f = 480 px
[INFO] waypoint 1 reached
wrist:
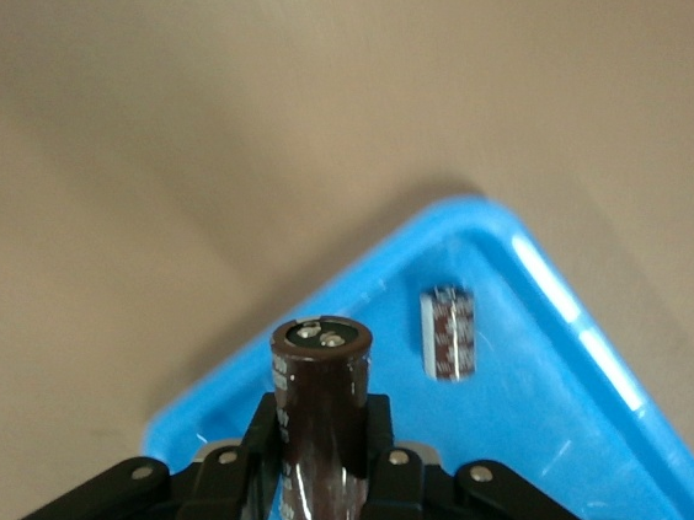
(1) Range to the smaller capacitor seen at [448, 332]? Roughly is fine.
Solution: I'd say 251 mm.
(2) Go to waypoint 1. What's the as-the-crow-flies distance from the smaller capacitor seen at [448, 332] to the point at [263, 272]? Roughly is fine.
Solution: It comes to 113 mm.
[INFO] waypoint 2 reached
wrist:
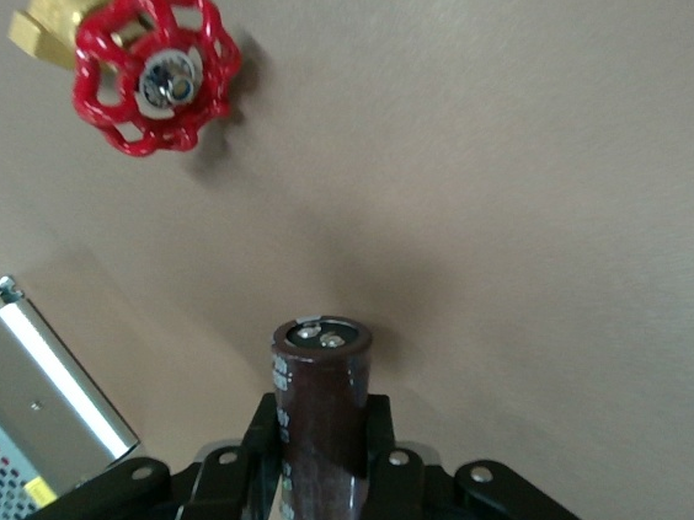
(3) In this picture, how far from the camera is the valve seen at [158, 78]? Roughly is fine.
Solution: I'd say 131 mm.
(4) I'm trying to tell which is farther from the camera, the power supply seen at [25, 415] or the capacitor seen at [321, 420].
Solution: It's the power supply.
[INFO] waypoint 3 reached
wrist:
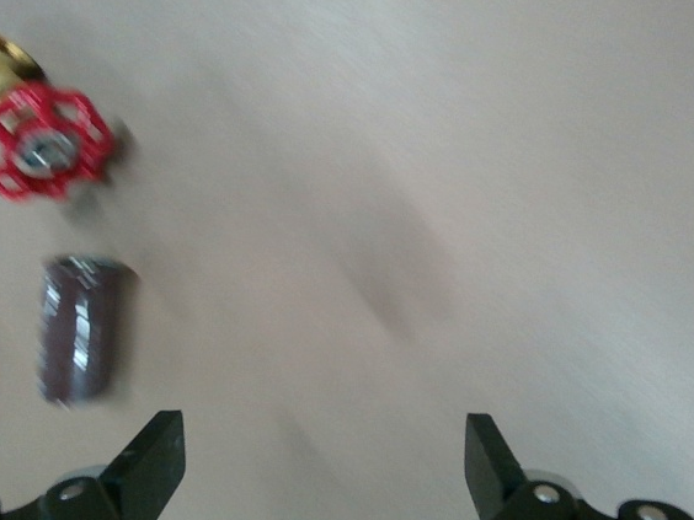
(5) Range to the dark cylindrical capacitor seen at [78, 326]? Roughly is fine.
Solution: 205 mm from the camera.
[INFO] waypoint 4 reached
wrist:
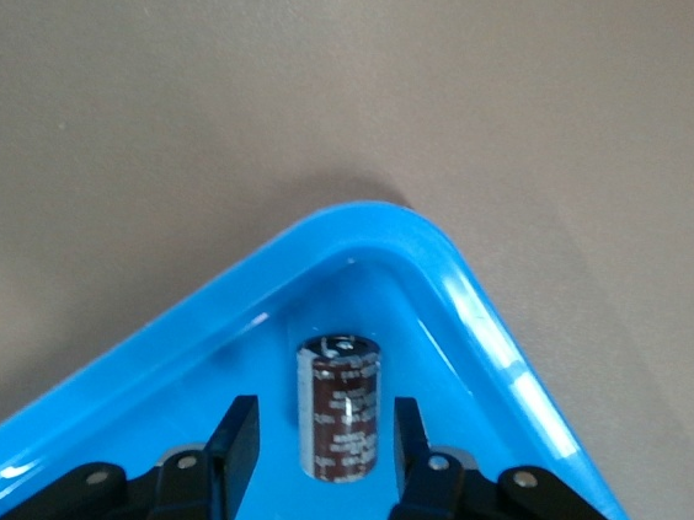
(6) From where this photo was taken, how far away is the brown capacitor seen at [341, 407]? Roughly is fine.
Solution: The camera is 161 mm from the brown capacitor seen at [341, 407].
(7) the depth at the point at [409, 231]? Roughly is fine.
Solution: Its depth is about 147 mm.
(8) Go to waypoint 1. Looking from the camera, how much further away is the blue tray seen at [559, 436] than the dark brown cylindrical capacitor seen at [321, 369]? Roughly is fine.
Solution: 165 mm.
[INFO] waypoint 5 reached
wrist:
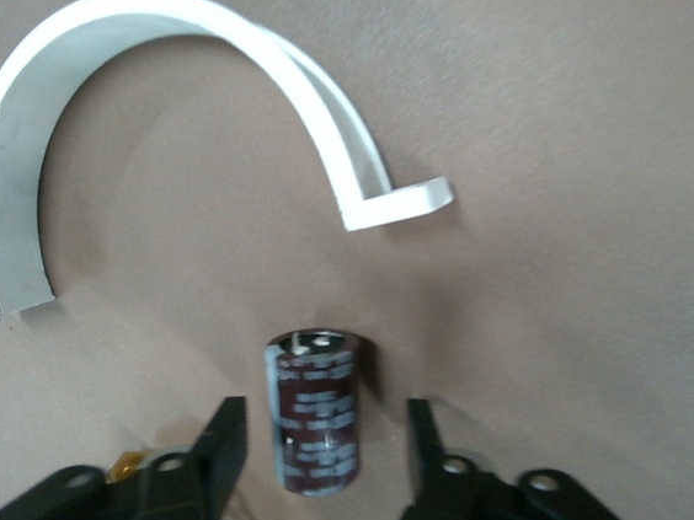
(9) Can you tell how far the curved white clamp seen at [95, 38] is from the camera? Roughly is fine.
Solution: It's about 161 mm away.
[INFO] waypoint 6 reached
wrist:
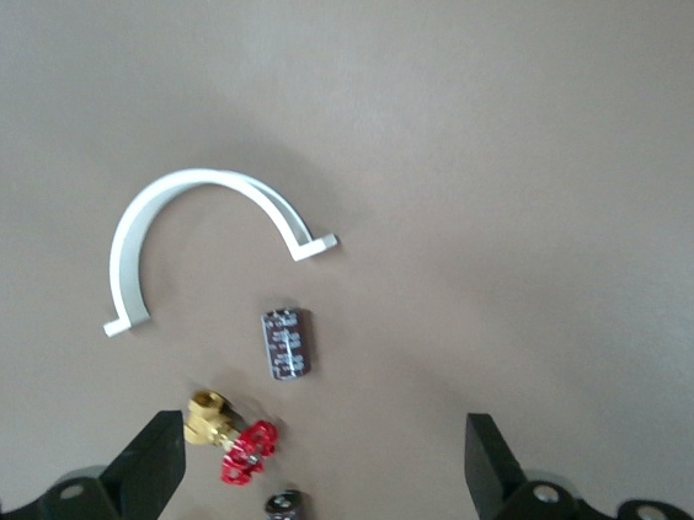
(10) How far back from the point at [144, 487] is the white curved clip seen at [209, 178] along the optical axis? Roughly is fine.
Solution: 218 mm behind.
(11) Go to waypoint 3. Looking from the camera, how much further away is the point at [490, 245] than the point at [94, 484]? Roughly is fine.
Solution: The gap is 85 mm.
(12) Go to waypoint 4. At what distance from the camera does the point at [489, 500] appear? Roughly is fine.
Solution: It's 108 mm away.
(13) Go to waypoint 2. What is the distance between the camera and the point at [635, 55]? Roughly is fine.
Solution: I'd say 131 mm.
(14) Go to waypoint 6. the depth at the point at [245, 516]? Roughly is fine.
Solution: It's 399 mm away.
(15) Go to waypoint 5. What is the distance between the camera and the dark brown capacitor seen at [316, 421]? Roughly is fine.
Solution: Looks like 148 mm.
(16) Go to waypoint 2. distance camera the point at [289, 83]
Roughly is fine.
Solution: Depth: 158 mm.
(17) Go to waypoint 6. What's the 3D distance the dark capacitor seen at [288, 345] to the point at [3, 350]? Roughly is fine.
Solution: Just about 293 mm.
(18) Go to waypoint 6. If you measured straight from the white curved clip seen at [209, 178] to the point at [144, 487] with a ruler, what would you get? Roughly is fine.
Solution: About 251 mm, straight-line.
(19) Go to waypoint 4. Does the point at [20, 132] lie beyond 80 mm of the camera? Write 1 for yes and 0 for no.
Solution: 1
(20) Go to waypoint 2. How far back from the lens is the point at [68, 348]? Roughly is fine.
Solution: It's about 214 mm away.
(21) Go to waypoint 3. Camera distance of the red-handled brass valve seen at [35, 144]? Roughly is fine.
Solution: 178 mm or so.
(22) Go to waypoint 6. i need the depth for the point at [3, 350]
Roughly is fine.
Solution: 439 mm, roughly.
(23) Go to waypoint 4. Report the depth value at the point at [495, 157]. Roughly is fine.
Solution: That's 176 mm.
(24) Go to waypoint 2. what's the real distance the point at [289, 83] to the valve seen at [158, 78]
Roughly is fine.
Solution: About 43 mm apart.
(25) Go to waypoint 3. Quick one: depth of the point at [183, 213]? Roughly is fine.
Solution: Around 212 mm.
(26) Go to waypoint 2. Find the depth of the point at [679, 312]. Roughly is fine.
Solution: Roughly 145 mm.
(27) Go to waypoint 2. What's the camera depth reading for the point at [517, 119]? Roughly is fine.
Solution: Close to 143 mm.
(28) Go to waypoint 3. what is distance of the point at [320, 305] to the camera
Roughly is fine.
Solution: It's 209 mm away.
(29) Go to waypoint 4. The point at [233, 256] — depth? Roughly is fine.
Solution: Depth: 184 mm.
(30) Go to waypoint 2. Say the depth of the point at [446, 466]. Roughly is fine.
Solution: Its depth is about 180 mm.
